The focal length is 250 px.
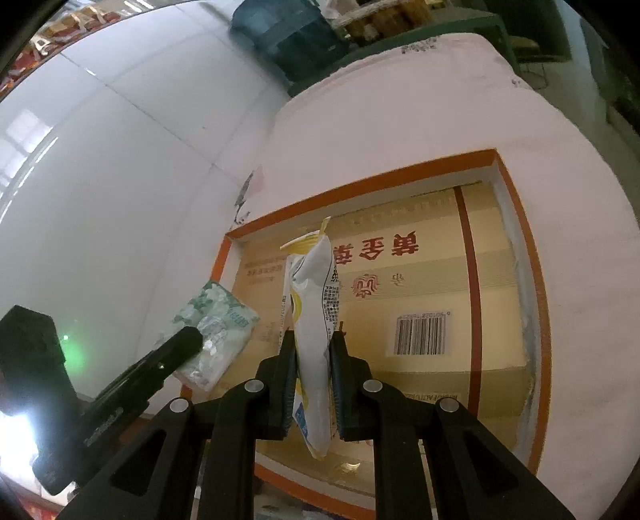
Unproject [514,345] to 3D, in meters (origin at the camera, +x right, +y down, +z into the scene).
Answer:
(0.106, 0.039, 0.096)

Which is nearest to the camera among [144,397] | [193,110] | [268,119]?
[144,397]

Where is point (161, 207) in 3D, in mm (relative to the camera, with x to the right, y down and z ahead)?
(-242, -104, 324)

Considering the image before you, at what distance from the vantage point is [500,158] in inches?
4.48

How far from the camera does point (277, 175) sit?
0.35m

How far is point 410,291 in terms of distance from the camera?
0.15 metres

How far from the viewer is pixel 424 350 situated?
0.13m

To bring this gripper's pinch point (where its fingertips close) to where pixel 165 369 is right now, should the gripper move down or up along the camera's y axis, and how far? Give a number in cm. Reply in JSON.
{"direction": "down", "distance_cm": 2.4}

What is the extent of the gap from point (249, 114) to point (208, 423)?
650mm

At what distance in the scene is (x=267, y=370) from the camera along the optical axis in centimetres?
8.9

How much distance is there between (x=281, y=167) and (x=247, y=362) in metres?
0.29

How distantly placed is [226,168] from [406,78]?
37.3cm

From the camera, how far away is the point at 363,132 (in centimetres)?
27.1

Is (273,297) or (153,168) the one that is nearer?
(273,297)

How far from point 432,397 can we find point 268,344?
14.1cm

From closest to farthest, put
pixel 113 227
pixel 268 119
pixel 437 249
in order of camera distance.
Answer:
pixel 437 249
pixel 113 227
pixel 268 119

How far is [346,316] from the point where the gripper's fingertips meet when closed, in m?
0.05

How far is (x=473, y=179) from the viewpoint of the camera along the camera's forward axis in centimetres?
14.5

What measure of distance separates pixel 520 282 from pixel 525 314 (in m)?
0.02

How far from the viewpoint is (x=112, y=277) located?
24.9 centimetres

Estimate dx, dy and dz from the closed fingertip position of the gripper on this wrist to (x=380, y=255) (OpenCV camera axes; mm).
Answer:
(47, -50, 49)

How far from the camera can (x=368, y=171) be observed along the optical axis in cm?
23.3

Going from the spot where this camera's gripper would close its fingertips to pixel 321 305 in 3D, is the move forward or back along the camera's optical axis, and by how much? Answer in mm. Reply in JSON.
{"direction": "back", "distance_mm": 27}

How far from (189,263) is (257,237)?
155 millimetres

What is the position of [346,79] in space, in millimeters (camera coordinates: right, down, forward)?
(61, -388, 377)

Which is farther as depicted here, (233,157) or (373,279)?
(233,157)

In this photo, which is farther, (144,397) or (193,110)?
(193,110)
